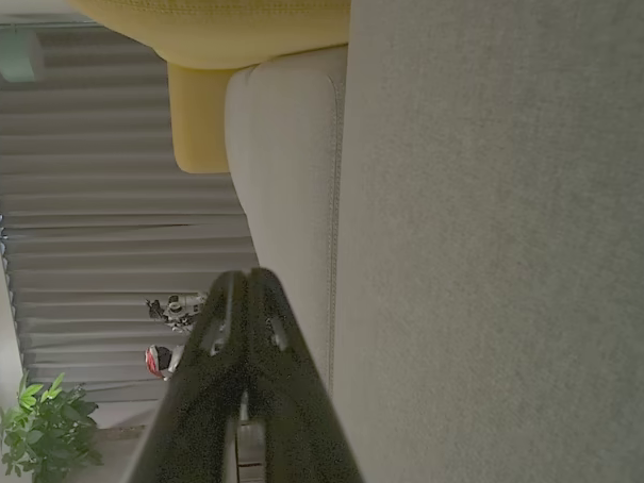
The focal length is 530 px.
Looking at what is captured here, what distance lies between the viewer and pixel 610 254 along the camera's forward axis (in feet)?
0.536

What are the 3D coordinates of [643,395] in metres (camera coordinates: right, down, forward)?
(0.088, 0.043, 0.157)

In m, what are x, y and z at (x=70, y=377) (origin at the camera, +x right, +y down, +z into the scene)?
(-2.126, 1.159, 4.192)

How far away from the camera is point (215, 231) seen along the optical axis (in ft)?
13.285

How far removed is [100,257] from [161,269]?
485 mm

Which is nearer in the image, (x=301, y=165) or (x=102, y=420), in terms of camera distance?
(x=301, y=165)

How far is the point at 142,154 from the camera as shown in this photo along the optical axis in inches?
147.98

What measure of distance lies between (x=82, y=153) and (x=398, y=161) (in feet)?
12.711

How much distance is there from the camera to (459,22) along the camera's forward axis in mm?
231

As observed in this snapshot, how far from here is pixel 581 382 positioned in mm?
176

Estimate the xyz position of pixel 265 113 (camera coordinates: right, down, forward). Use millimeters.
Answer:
(-118, -267, 1087)

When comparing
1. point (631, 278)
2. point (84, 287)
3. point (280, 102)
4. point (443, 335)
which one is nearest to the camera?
point (631, 278)

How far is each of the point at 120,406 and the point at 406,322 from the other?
14.829ft

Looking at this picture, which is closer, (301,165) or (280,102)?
(301,165)

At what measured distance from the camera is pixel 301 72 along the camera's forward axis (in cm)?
80.5

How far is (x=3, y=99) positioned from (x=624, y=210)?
13.692 feet

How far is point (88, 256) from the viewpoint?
3.913m

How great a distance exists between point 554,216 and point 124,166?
3938 mm

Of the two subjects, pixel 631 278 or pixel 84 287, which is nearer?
pixel 631 278

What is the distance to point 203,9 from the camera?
0.539m

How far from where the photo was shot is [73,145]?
3.640 meters

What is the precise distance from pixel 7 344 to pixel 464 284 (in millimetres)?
4623

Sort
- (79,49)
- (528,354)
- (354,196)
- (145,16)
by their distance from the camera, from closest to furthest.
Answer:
(528,354) → (354,196) → (145,16) → (79,49)
